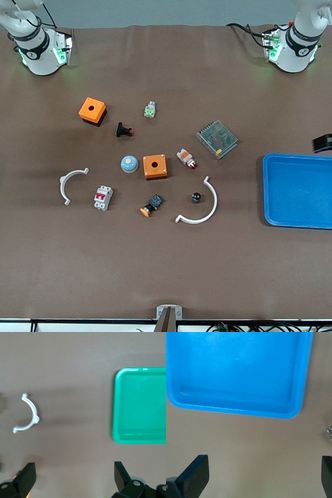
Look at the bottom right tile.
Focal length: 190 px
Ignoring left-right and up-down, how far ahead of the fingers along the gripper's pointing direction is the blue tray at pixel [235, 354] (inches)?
Estimated 12.1 inches.
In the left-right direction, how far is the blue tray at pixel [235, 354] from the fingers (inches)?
It comes to 3.5 inches left.
